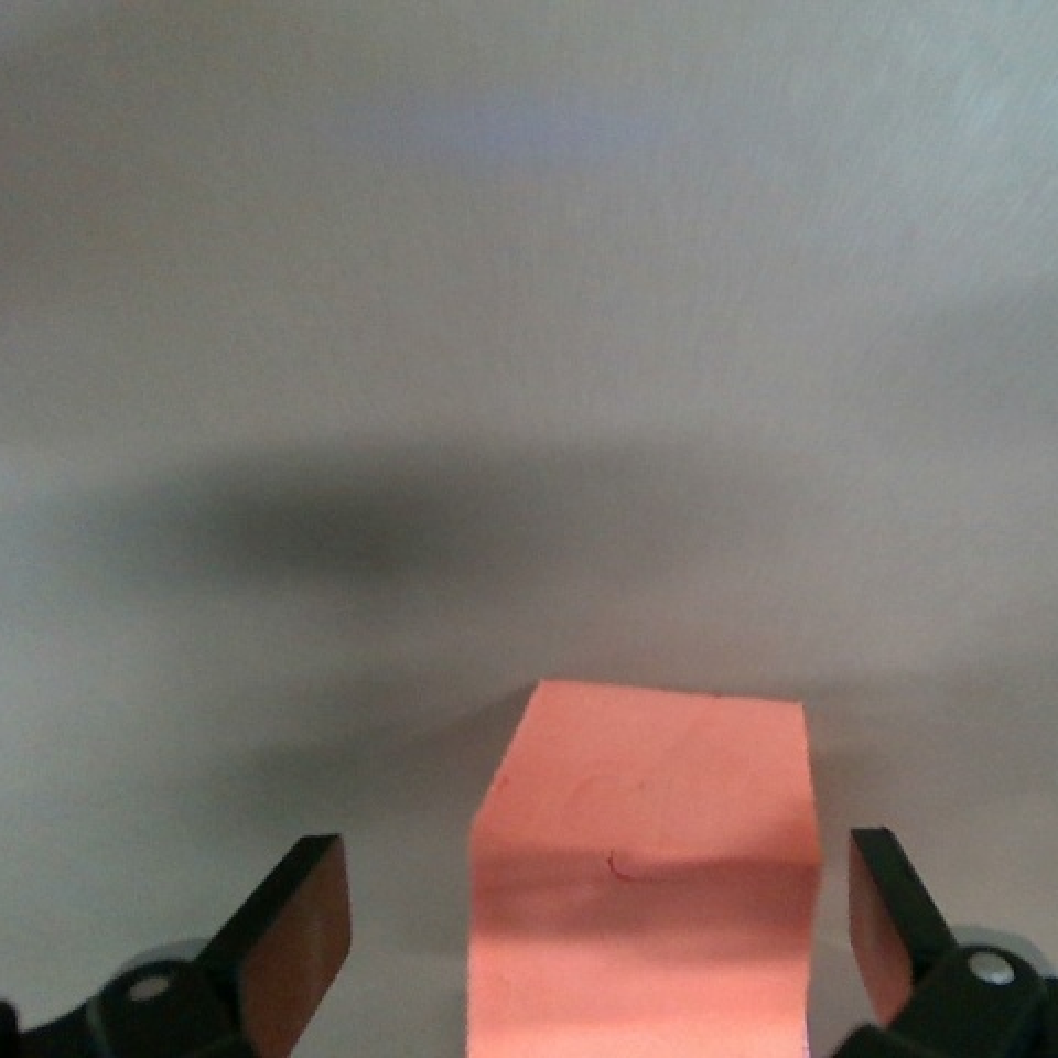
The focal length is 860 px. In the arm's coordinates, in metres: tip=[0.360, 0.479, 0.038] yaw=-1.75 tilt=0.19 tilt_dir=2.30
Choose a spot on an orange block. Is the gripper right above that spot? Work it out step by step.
Orange block: at (644, 832)
Where the gripper would land: (601, 842)
Error right in the picture ≈ 0.011 m
Error up in the picture ≈ 0.014 m
Picture right, in the arm's axes = (cos(yaw), sin(yaw)) = (cos(-1.75), sin(-1.75)) = (-0.178, -0.984)
Picture up, in the arm's axes = (-sin(yaw), cos(yaw)) = (0.984, -0.178)
Move = error right × picture right + error up × picture up = 0.011 × (-0.178, -0.984) + 0.014 × (0.984, -0.178) = (0.012, -0.013) m
Target = tip + move = (0.360, 0.479) + (0.012, -0.013) = (0.372, 0.466) m
Distance to move = √(0.012² + (-0.013)²) = 0.018 m
Lined up (within 0.02 m)? 0.018 < 0.02, so yes
